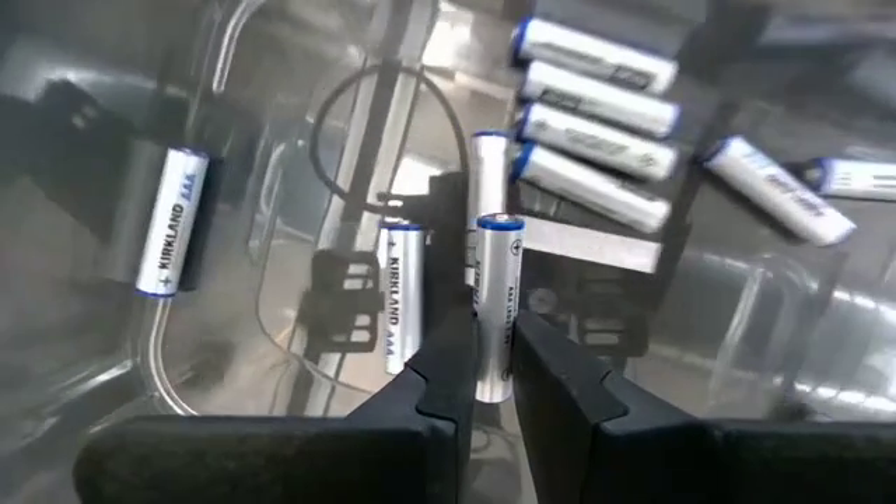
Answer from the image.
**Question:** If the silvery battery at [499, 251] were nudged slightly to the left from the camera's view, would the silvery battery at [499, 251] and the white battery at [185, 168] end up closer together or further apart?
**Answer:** closer together

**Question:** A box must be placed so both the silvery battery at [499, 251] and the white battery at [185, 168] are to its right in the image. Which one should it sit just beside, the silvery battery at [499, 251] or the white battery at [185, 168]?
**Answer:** the white battery

